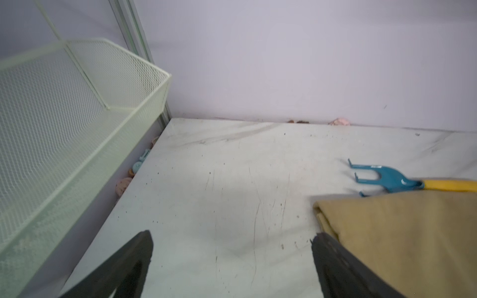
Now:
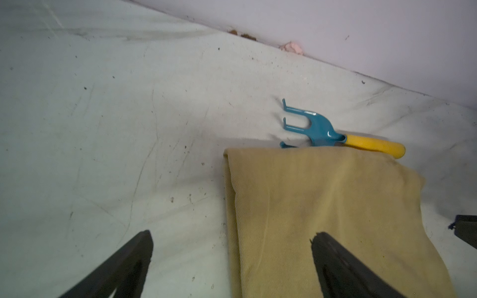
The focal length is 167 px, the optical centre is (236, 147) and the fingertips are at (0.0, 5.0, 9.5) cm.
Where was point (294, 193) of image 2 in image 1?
[390, 233]
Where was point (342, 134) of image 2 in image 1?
[418, 180]
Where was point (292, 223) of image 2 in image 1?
[400, 262]
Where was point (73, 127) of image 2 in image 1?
[207, 197]
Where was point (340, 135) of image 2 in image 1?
[416, 181]
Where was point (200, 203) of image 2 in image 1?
[305, 249]
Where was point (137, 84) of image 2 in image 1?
[238, 166]
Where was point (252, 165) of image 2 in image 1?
[343, 211]
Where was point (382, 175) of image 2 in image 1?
out of view
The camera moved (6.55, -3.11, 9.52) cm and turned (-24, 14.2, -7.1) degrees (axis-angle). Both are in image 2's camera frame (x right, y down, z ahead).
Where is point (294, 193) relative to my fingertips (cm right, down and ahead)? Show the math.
Match in image 1: (390, 233)
Lens distortion: small, but non-square pixels can throw off triangulation
Depth ≈ 20.5 cm
Right of the camera ≈ 7.1 cm
Down from the camera ≈ 5.3 cm
Offset = (right, down, depth) − fingertips = (7.1, 5.3, 20.5) − (0.0, 5.0, 9.5) = (7.1, 0.3, 11.0) cm
Would closing now pinch that exact spot? no
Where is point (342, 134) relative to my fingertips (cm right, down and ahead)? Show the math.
Match in image 1: (418, 180)
Lens distortion: small
Without the rotation = (418, 180) rotated by (24, -14.2, 7.1) degrees = (344, 125)
Disparity in y = 125 − 134 = -9 px, too small to triangulate
Depth ≈ 27.0 cm
Right of the camera ≈ 17.2 cm
Down from the camera ≈ -1.9 cm
Offset = (right, down, depth) − fingertips = (17.2, -1.9, 27.0) − (0.0, 5.0, 9.5) = (17.2, -6.9, 17.5) cm
Would closing now pinch that exact spot? no
